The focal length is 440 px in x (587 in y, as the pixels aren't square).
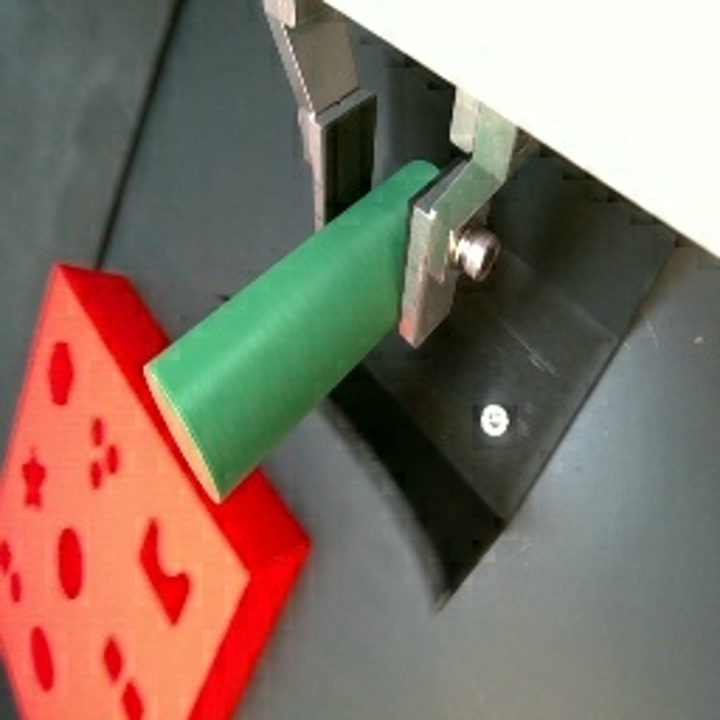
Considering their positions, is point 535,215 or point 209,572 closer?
point 535,215

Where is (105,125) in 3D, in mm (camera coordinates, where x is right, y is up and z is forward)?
(-183, 133, 324)

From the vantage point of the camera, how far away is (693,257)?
155 mm

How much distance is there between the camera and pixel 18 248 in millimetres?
343

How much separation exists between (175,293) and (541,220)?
24.4cm

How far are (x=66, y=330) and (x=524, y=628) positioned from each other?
30.5cm

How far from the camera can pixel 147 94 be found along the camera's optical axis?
32.4 centimetres

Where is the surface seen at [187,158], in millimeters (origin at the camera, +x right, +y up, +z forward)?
(-115, 107, 307)

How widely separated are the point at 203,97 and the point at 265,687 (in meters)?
0.29

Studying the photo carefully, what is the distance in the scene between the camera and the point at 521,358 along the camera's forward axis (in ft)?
0.59

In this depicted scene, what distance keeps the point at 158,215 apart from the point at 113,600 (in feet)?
0.65

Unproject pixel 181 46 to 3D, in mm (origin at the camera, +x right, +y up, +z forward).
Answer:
(-122, 170, 312)

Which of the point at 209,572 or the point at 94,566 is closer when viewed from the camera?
the point at 209,572

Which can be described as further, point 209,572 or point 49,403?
point 49,403

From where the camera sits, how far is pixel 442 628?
20.3 cm

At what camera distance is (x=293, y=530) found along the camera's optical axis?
0.24 m

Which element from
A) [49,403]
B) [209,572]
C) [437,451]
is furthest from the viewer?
[49,403]

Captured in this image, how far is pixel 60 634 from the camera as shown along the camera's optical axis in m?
0.29

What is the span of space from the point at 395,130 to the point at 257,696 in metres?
0.26

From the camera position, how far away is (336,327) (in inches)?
5.16

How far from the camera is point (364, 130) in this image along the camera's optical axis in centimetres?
14.8

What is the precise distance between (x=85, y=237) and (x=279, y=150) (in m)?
0.19

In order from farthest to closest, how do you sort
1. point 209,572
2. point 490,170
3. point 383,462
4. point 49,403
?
1. point 49,403
2. point 209,572
3. point 383,462
4. point 490,170
